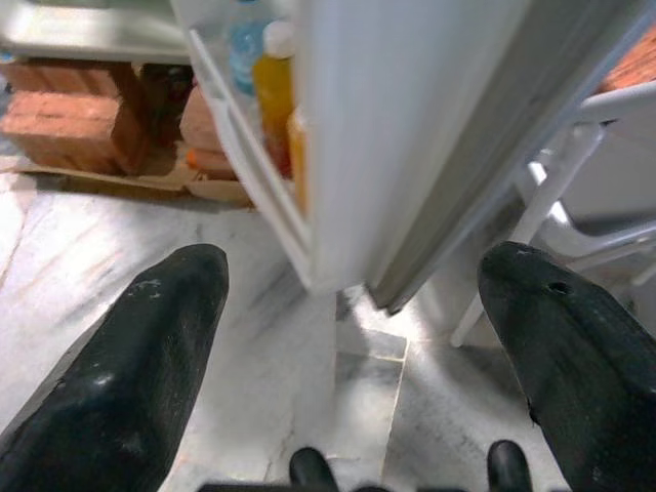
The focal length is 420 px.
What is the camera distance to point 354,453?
68.6 centimetres

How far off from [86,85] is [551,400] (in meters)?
0.91

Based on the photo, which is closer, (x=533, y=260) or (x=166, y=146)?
(x=533, y=260)

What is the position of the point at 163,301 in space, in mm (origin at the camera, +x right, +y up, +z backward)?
(-27, -9, -68)

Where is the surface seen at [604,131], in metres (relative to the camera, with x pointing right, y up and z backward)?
(0.218, 0.091, -0.328)

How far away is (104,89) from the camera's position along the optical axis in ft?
2.53

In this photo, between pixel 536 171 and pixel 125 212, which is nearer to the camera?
pixel 536 171

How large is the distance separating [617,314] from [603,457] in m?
0.02

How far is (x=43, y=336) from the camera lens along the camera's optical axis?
0.76 meters

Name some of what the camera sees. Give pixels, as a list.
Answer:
- orange bottle (275, 86)
- blue bottle (247, 42)

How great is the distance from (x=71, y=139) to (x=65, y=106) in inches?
2.69

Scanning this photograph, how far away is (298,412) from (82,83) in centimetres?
71.0

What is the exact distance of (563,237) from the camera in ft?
1.40

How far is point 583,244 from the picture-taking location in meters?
0.43

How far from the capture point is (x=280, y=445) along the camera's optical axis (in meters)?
0.69

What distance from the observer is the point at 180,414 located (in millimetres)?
72

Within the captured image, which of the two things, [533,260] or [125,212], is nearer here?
[533,260]

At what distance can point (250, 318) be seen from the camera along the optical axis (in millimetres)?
772
